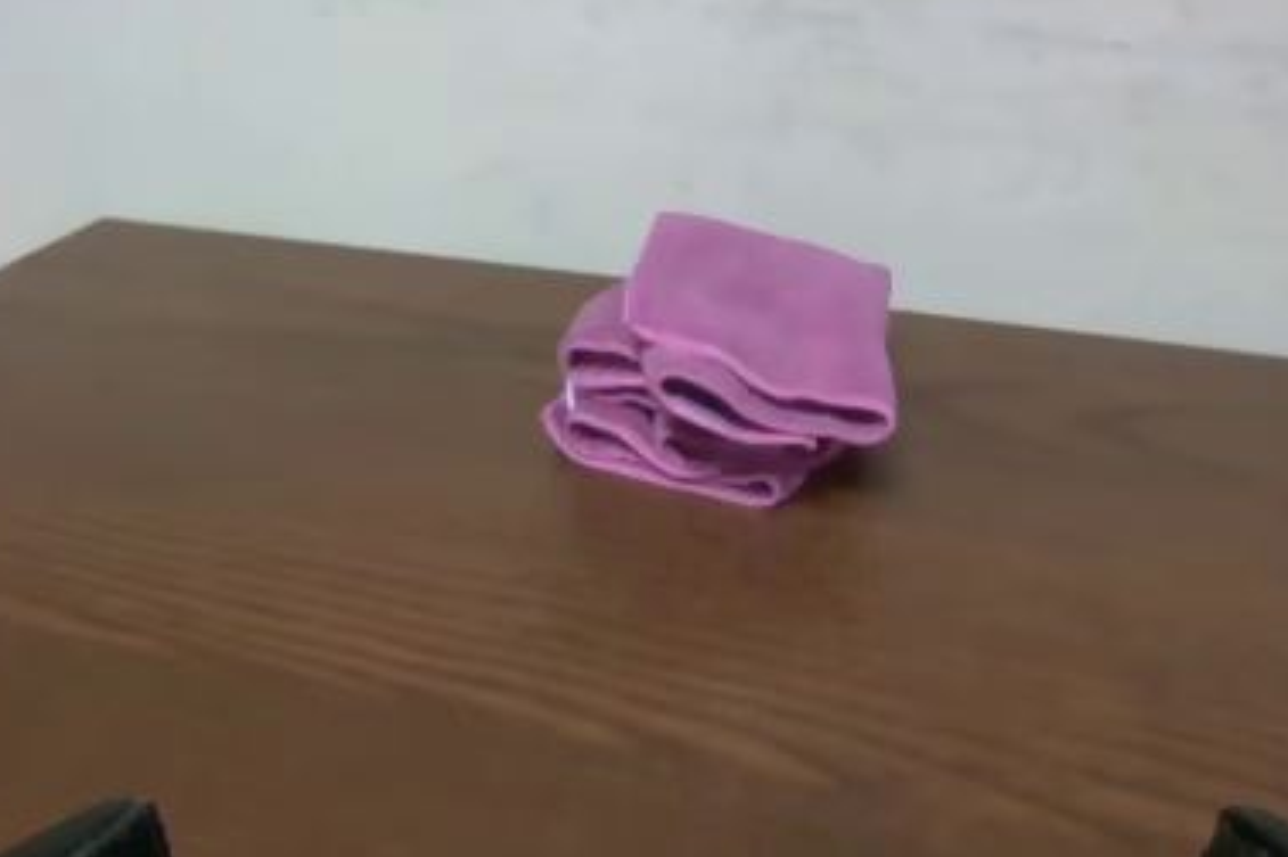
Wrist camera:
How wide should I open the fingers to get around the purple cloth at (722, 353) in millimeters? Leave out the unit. 133
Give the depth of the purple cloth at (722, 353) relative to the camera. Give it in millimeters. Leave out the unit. 413
